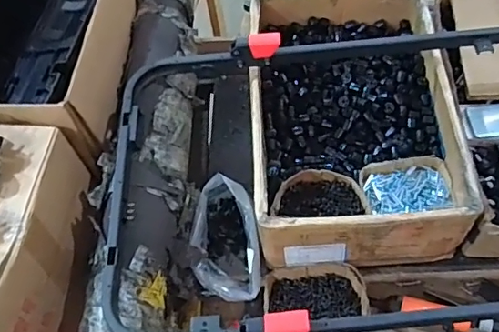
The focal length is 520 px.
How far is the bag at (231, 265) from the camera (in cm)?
90.0
